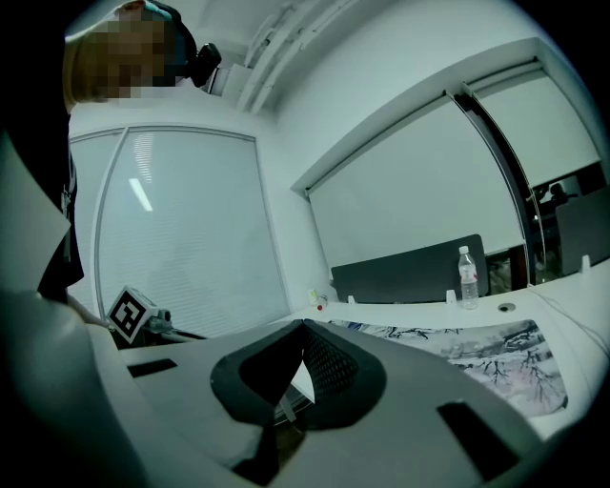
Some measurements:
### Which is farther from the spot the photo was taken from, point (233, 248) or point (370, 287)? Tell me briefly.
Probably point (233, 248).

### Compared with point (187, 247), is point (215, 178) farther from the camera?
Yes.

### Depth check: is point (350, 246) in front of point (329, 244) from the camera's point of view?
Yes.

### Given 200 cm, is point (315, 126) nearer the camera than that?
Yes.

